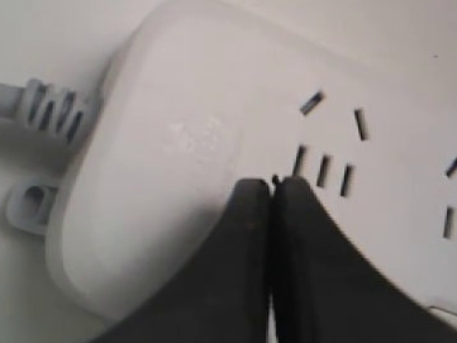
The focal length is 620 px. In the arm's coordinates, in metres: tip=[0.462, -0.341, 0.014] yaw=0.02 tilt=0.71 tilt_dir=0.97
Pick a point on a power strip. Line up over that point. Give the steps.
Power strip: at (179, 127)
Where the gripper would land: (191, 240)
Gap right in the image ≈ -0.012 m
Gap up in the image ≈ 0.026 m
Image right, in the arm's axes = (cos(yaw), sin(yaw)) = (cos(0.02), sin(0.02)) = (1.000, 0.020)
Image up, in the arm's axes = (-sin(yaw), cos(yaw)) = (-0.020, 1.000)
Move = gap right × image right + gap up × image up = -0.012 × (1.000, 0.020) + 0.026 × (-0.020, 1.000) = (-0.013, 0.026) m
New position = tip + move = (0.462, -0.341) + (-0.013, 0.026) = (0.449, -0.315) m
Length of the move = √((-0.013)² + 0.026²) = 0.029 m
Lined up already (within 0.02 m)? 0.029 ≥ 0.02, so no
